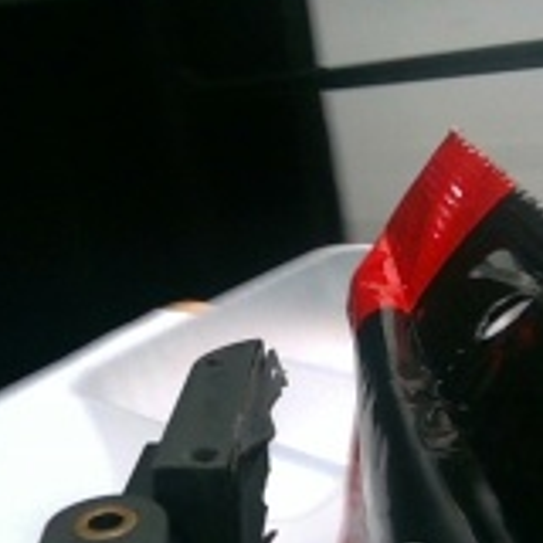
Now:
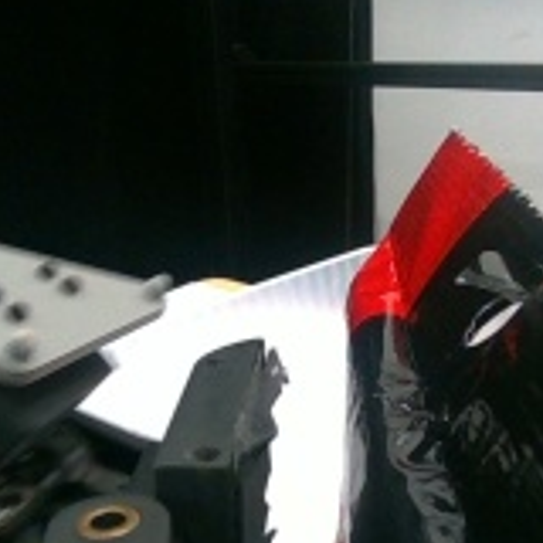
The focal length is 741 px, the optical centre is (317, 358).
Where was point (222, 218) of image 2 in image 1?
[194, 242]
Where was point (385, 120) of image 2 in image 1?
[342, 122]
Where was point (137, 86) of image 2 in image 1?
[92, 124]
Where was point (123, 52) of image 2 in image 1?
[74, 92]
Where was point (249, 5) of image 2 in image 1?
[191, 28]
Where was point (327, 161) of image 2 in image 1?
[291, 171]
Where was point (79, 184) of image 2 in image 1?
[48, 228]
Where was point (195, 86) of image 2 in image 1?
[149, 116]
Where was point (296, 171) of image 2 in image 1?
[262, 185]
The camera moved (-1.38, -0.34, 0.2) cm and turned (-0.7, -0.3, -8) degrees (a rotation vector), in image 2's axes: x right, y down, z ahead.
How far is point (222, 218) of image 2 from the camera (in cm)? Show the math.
In image 1: (194, 242)
Lens distortion: small
Without the rotation = (194, 242) rotated by (0.7, 0.3, 8) degrees = (216, 217)
Shift in x = 216 - 222 = -6 px, too small to triangulate
Depth ≈ 159.8 cm
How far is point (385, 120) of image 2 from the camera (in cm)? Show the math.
In image 1: (342, 122)
Lens distortion: small
Without the rotation = (342, 122) rotated by (0.7, 0.3, 8) degrees = (379, 118)
Shift in x = 379 - 385 = -6 px, too small to triangulate
Depth ≈ 196.6 cm
